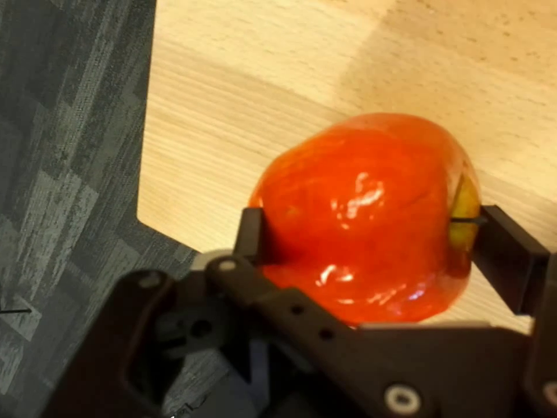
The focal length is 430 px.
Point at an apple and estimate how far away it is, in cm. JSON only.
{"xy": [360, 195], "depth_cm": 13.1}
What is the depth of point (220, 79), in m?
0.22
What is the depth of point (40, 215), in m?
1.64
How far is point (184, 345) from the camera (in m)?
0.11
